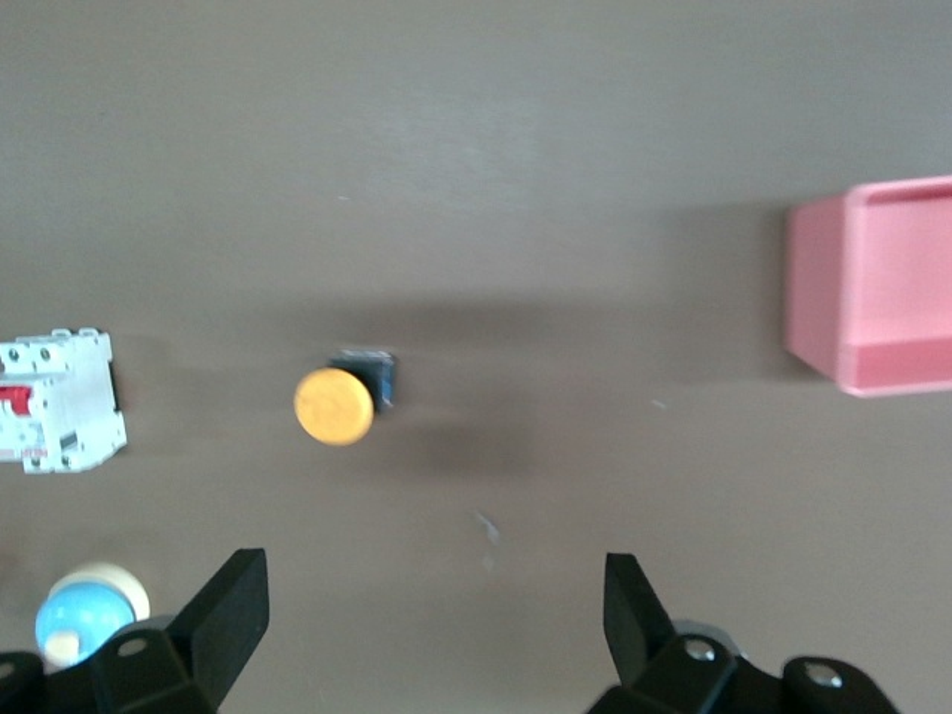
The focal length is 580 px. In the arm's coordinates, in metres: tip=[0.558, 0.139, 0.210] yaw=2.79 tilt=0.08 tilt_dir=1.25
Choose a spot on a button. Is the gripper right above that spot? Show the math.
Button: at (333, 403)
Spot straight below the gripper: (458, 387)
Offset right in the picture ~ -0.062 m
Offset up in the picture ~ 0.012 m (measured parallel to the ground, though from here the point appears below the landing spot)
Picture right, in the arm's axes = (cos(yaw), sin(yaw)) = (cos(2.79), sin(2.79)) = (-0.939, 0.344)
Picture up, in the arm's axes = (-sin(yaw), cos(yaw)) = (-0.344, -0.939)
Move = offset right * picture right + offset up * picture up = -0.062 * (-0.939, 0.344) + 0.012 * (-0.344, -0.939) = (0.054, -0.033) m
Target = tip + move = (0.558, 0.139) + (0.054, -0.033) = (0.612, 0.106) m
Length of the move = sqrt(0.054**2 + (-0.033)**2) = 0.063 m
Lined up (within 0.02 m)? 0.063 >= 0.02, so no
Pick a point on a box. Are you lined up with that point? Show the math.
Box: at (876, 290)
Spot straight below the gripper: (458, 387)
Offset right in the picture ~ 0.270 m
Offset up in the picture ~ 0.061 m
Picture right, in the arm's axes = (cos(yaw), sin(yaw)) = (cos(2.79), sin(2.79)) = (-0.939, 0.344)
Picture up, in the arm's axes = (-sin(yaw), cos(yaw)) = (-0.344, -0.939)
Move = offset right * picture right + offset up * picture up = 0.270 * (-0.939, 0.344) + 0.061 * (-0.344, -0.939) = (-0.275, 0.036) m
Target = tip + move = (0.558, 0.139) + (-0.275, 0.036) = (0.283, 0.175) m
Length of the move = sqrt((-0.275)**2 + 0.036**2) = 0.277 m
Lined up (within 0.02 m)? 0.277 >= 0.02, so no
